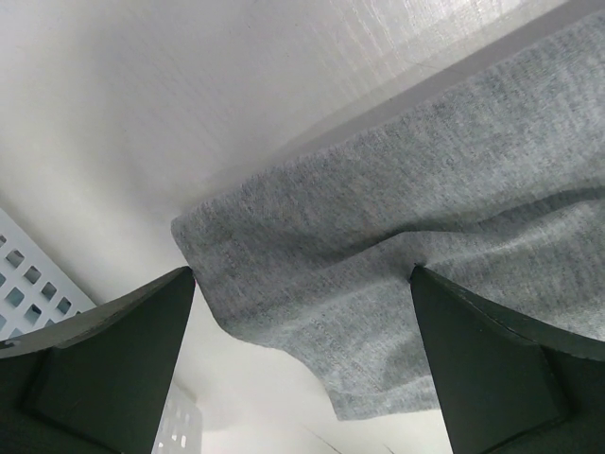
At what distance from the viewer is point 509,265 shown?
0.135m

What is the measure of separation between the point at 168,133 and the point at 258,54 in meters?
0.045

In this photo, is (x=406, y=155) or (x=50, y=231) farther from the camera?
(x=50, y=231)

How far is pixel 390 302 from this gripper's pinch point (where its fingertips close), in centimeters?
4.0

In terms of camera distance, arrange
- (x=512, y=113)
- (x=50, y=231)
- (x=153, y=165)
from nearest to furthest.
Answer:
(x=512, y=113) → (x=153, y=165) → (x=50, y=231)

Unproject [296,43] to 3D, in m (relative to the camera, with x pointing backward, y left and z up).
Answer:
(-0.109, 0.002, 0.058)

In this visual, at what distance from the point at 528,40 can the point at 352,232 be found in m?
0.078

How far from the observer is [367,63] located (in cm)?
11.0

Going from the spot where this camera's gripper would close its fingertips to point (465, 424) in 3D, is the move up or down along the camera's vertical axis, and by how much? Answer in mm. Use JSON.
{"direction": "down", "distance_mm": 34}

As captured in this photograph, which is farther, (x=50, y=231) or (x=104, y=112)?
(x=50, y=231)

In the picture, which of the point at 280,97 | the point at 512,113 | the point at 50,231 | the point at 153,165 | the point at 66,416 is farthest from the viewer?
the point at 50,231

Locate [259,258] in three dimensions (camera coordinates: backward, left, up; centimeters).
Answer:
(-14.7, 1.7, -0.9)

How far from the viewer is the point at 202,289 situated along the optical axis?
6.07 inches

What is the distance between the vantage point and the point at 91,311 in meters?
0.099

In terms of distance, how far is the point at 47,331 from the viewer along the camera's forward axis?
0.086 m

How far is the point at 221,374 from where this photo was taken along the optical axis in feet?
0.786

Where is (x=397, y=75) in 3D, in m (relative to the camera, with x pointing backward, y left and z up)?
(-0.111, -0.029, 0.049)

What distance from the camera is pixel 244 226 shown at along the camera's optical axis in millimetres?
142

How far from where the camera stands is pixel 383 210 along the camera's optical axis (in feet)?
0.419

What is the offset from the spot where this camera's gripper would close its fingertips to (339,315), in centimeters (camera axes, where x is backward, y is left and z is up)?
(-0.7, -1.8, -1.6)

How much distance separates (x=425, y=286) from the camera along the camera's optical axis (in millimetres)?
132

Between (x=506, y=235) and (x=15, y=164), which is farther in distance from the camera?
(x=15, y=164)

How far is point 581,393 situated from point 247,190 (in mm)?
109

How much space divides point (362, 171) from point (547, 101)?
54 millimetres

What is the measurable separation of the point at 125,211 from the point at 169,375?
75 millimetres

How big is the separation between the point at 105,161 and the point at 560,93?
154 millimetres

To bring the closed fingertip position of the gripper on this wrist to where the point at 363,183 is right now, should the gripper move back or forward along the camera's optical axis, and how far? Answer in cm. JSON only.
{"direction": "back", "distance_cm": 2.7}
